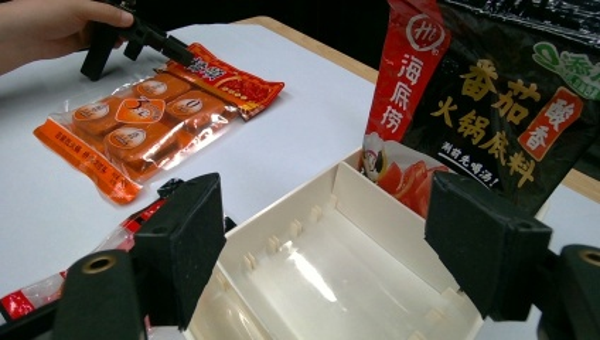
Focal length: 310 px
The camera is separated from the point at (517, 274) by 68 mm.
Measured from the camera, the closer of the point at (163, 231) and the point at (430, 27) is the point at (163, 231).
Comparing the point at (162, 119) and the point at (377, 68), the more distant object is the point at (377, 68).
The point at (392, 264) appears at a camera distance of 260 mm.
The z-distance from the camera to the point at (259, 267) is 250 mm.
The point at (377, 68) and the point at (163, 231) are 1840 mm apart.
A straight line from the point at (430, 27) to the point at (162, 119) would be 292 mm long.
